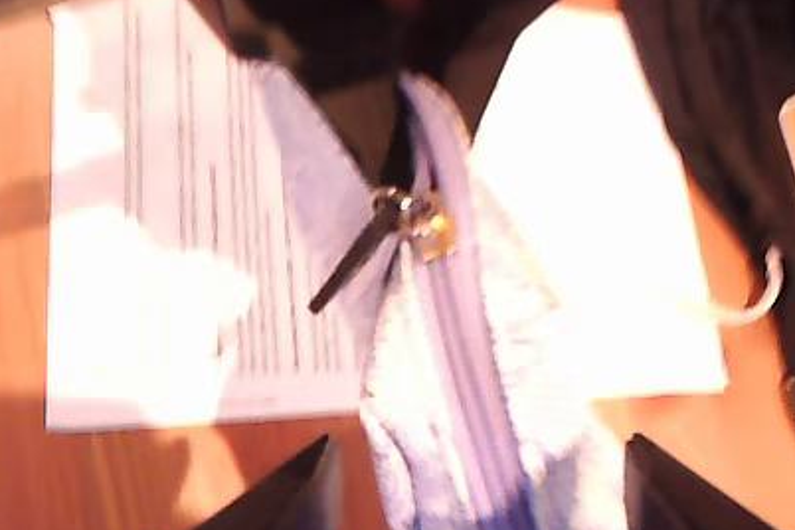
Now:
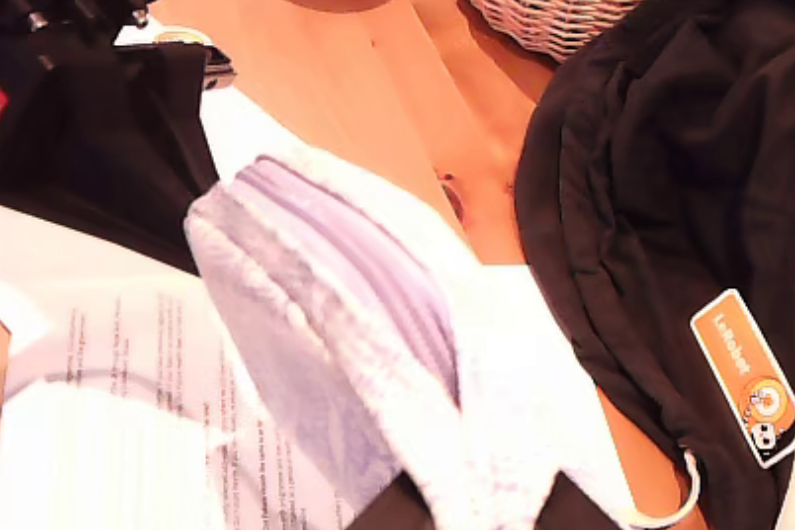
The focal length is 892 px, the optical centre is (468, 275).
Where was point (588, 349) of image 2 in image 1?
[678, 127]
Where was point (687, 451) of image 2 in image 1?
[771, 251]
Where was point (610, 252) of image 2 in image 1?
[714, 18]
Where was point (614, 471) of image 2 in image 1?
[692, 261]
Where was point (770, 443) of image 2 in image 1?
out of view
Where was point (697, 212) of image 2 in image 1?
out of view
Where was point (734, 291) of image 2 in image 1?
out of view
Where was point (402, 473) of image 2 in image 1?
moved
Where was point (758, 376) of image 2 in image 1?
out of view
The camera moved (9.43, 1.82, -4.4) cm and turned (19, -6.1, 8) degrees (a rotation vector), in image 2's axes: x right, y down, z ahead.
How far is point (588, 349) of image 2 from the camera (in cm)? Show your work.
Same point in image 1: (678, 127)
Lens distortion: small
Without the rotation = (678, 127) rotated by (-19, 6.1, -8) degrees = (778, 389)
Shift in x = 778 - 588 = 190 px
Pixels from centre = 778 - 468 = 310 px
Depth = (focal length * move right - pixels from centre * move ahead) / shift = (892 * 9.43 - 310 * (-4.4)) / 190 = (8411.56 - (-1364)) / 190 = 9775.56 / 190 = 51.5 cm
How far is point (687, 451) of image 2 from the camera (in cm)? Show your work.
Same point in image 1: (771, 251)
Lens distortion: small
Without the rotation = (771, 251) rotated by (-19, 6.1, -8) degrees = (912, 506)
Shift in x = 912 - 687 = 225 px
Pixels from centre = 912 - 468 = 444 px
Depth = (focal length * move right - pixels from centre * move ahead) / shift = (892 * 9.43 - 444 * (-4.4)) / 225 = (8411.56 - (-1953.6)) / 225 = 10365.16 / 225 = 46.1 cm
